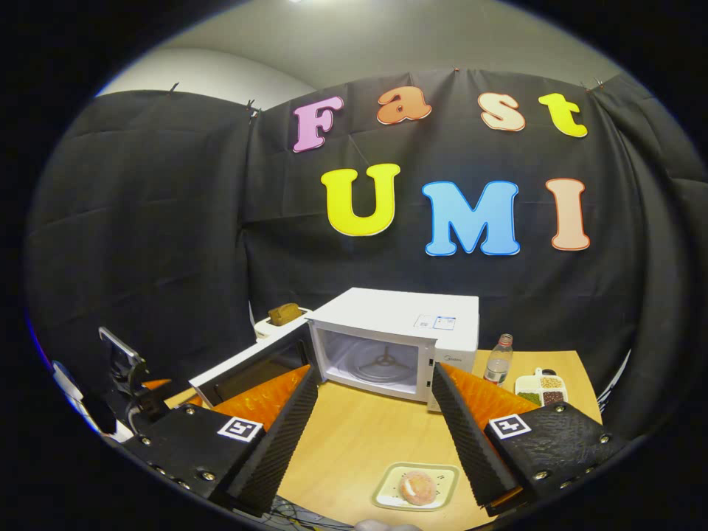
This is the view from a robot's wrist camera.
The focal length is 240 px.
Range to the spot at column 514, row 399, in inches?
3.1 in
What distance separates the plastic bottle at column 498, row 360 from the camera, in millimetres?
424 mm
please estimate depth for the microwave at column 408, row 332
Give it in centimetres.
45.6 cm
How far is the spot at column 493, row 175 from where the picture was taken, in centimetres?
67.5 cm
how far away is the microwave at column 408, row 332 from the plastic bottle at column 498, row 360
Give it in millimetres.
234 mm
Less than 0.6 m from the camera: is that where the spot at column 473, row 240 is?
no
